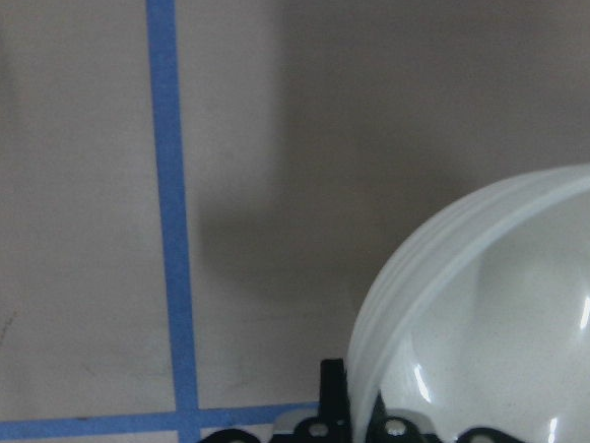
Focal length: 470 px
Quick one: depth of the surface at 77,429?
212 millimeters
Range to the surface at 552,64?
190 millimeters
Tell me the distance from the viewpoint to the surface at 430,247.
139 millimeters
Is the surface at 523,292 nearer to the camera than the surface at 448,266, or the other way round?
The surface at 448,266
